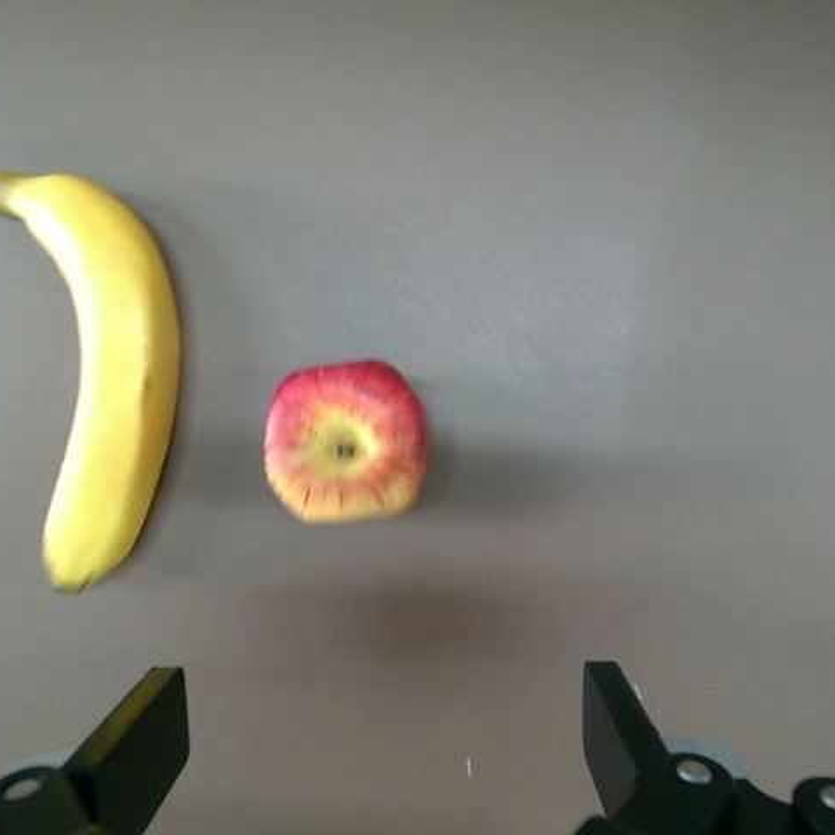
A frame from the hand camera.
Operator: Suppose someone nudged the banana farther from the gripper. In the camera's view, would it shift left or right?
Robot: left
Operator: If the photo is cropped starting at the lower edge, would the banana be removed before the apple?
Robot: no
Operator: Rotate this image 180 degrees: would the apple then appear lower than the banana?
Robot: no
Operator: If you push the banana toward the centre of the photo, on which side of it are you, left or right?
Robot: left
